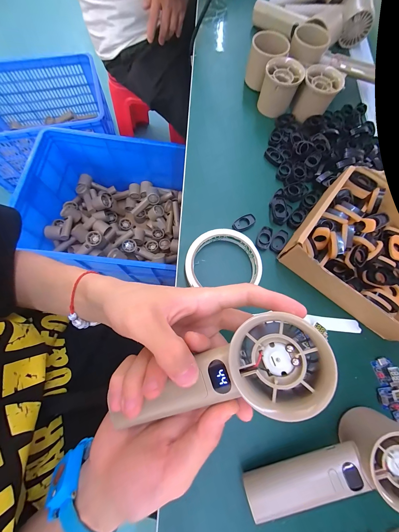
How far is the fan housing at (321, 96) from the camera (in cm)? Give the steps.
Opposite edges: (326, 65), (302, 122)
Real size ~ 9.7 cm
Size in pixels = sqrt((326 - 302)**2 + (122 - 65)**2) = 62 px
Focal length ~ 210 px
Distance from the camera = focal length * real size / size in pixels = 210 * 9.7 / 62 = 32.9 cm
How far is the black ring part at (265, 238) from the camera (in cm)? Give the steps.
Opposite edges: (267, 226), (261, 250)
Real size ~ 3.3 cm
Size in pixels = sqrt((267 - 261)**2 + (250 - 226)**2) = 25 px
Distance from the camera = focal length * real size / size in pixels = 210 * 3.3 / 25 = 27.7 cm
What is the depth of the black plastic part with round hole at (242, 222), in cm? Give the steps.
Opposite edges: (232, 229), (253, 215)
Real size ~ 3.4 cm
Size in pixels = sqrt((253 - 232)**2 + (229 - 215)**2) = 25 px
Distance from the camera = focal length * real size / size in pixels = 210 * 3.4 / 25 = 28.6 cm
